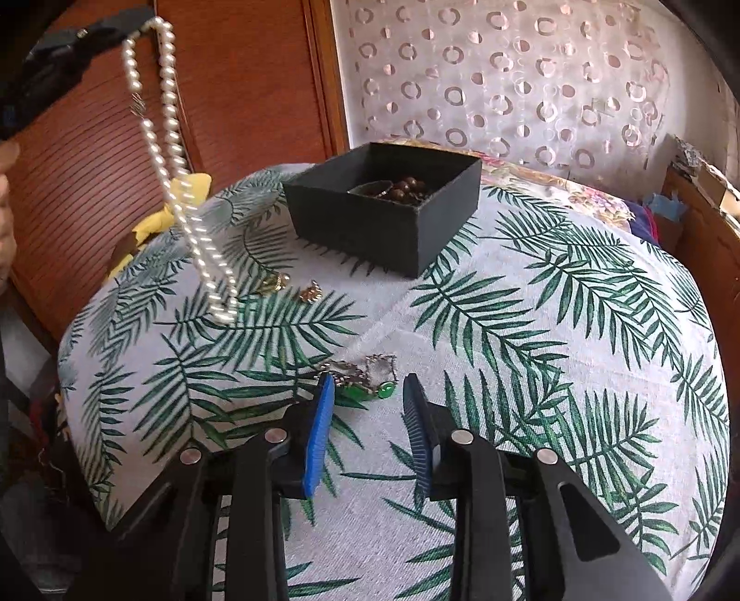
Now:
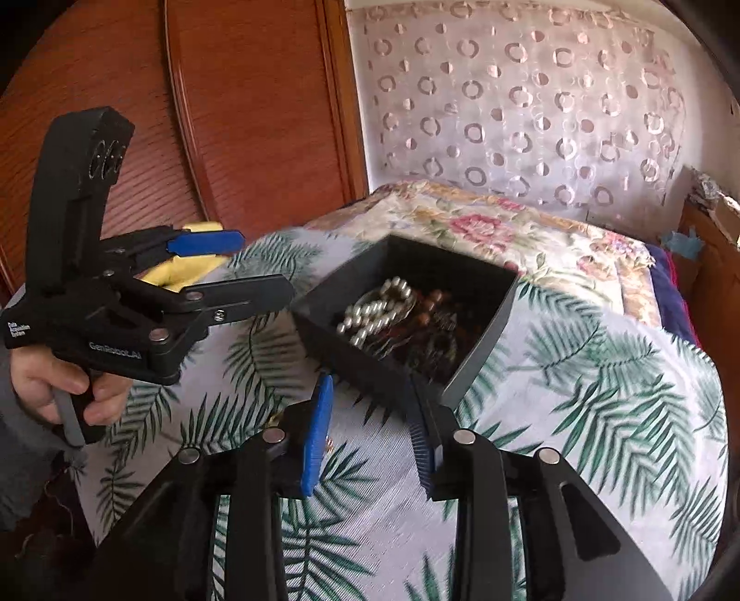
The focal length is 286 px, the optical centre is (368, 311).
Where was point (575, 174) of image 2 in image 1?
[556, 136]
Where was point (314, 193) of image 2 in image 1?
[297, 151]
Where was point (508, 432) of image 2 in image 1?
[484, 278]
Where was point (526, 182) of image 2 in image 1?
[507, 143]
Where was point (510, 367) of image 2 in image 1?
[482, 236]
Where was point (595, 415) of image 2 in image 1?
[568, 276]
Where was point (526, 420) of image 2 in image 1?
[501, 272]
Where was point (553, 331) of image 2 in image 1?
[521, 217]
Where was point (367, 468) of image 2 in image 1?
[354, 308]
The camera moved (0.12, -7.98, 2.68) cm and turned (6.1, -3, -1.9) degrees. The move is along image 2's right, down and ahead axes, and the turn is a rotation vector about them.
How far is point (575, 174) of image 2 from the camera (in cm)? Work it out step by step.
Match in image 1: (556, 136)
Lens distortion: too large to triangulate
Depth by eye ~ 131.3 cm
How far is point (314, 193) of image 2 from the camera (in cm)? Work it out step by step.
Match in image 1: (297, 151)
Lens distortion: too large to triangulate
Depth by eye ~ 114.0 cm
